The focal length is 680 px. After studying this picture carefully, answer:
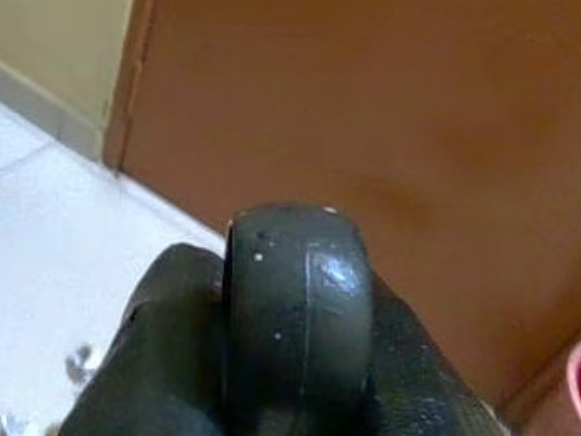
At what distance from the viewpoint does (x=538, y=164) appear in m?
0.929

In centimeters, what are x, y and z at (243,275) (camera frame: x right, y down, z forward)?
(-0.5, 0.5, 6.5)

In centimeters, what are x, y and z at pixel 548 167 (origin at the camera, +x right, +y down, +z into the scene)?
(32.5, -6.4, 92.6)

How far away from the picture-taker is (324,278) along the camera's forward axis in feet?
0.213

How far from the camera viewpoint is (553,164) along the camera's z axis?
92.3cm

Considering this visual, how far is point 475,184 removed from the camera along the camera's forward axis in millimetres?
971

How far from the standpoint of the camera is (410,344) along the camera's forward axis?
73 mm

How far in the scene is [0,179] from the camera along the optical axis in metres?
1.136

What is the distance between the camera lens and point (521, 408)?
1.106 m

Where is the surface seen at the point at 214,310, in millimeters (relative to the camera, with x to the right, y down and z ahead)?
(-8, 10, 72)

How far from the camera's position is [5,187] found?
1127 millimetres

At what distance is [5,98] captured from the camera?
127.9 centimetres
